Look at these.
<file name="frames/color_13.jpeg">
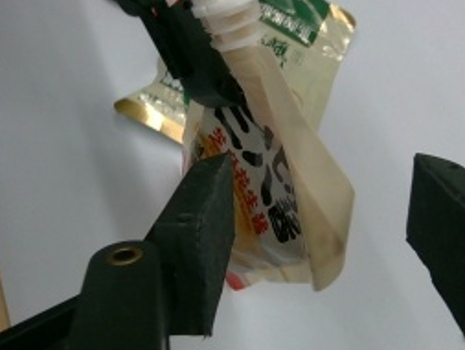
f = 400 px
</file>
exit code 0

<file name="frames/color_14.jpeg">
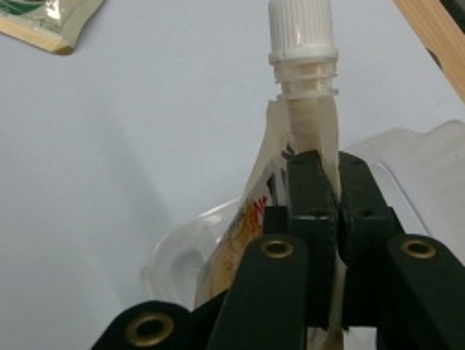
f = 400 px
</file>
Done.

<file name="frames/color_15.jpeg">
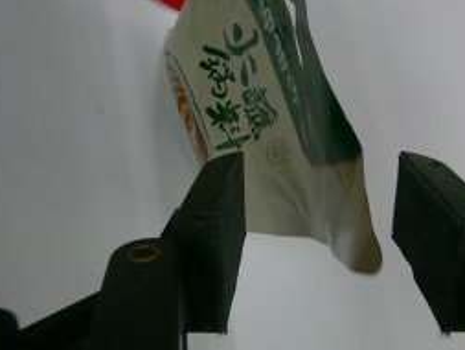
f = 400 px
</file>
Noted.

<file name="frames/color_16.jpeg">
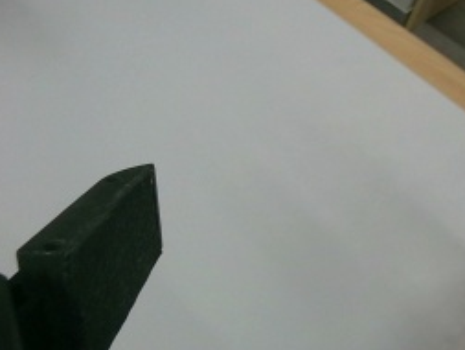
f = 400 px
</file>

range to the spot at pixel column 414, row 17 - 55.3 in.
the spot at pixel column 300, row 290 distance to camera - 10.6 in.
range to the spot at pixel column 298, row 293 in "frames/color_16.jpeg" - 10.5 in.
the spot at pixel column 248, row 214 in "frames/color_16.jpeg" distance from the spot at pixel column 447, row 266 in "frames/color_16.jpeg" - 6.0 in.
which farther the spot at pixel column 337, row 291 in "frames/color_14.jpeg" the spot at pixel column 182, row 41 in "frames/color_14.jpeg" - The spot at pixel column 182, row 41 in "frames/color_14.jpeg".
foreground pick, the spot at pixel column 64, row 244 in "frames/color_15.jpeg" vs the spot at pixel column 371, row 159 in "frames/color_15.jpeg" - The spot at pixel column 64, row 244 in "frames/color_15.jpeg".
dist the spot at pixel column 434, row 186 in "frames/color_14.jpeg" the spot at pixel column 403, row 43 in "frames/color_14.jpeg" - 6.9 in.
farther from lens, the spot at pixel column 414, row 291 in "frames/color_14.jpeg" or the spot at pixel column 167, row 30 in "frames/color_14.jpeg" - The spot at pixel column 167, row 30 in "frames/color_14.jpeg".
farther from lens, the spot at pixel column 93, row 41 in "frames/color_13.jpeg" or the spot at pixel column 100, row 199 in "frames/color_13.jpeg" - The spot at pixel column 93, row 41 in "frames/color_13.jpeg".
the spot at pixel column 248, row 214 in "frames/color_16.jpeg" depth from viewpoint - 11.7 in.
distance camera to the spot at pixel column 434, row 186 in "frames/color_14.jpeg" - 12.0 in.
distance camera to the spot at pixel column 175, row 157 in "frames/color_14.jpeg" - 12.6 in.
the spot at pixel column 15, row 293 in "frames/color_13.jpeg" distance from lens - 8.4 in.
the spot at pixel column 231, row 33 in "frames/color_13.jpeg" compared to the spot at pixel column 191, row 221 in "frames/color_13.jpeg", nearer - The spot at pixel column 191, row 221 in "frames/color_13.jpeg".
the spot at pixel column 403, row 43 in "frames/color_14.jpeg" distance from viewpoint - 15.6 in.
